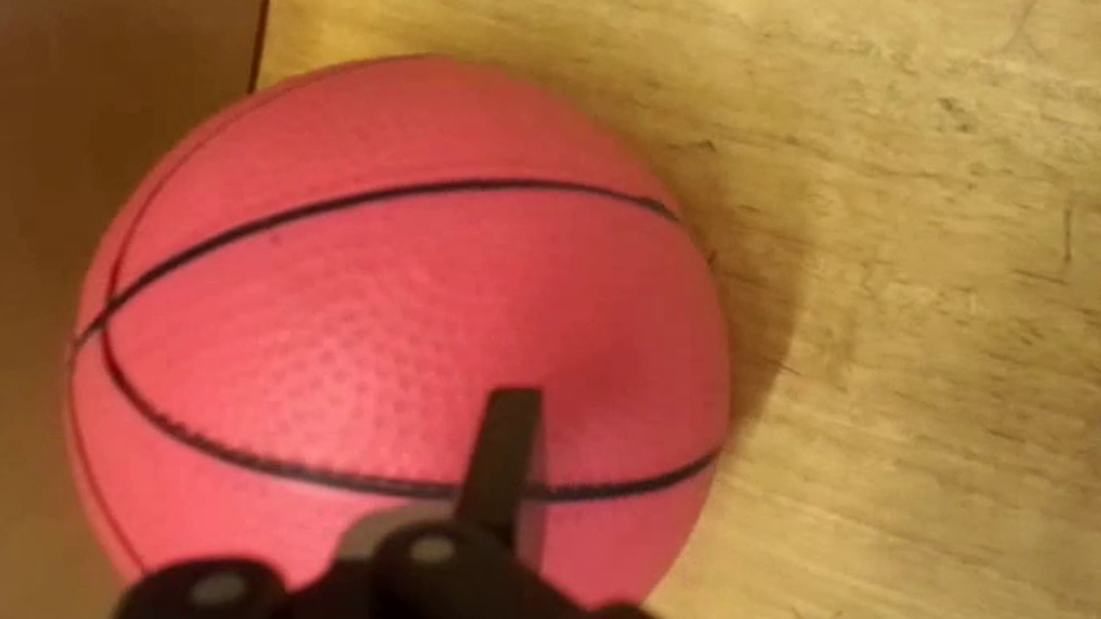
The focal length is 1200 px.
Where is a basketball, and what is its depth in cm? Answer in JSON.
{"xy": [401, 246], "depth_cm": 17.8}
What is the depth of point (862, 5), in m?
0.243
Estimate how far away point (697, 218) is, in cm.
26.5
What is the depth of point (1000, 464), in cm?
25.0
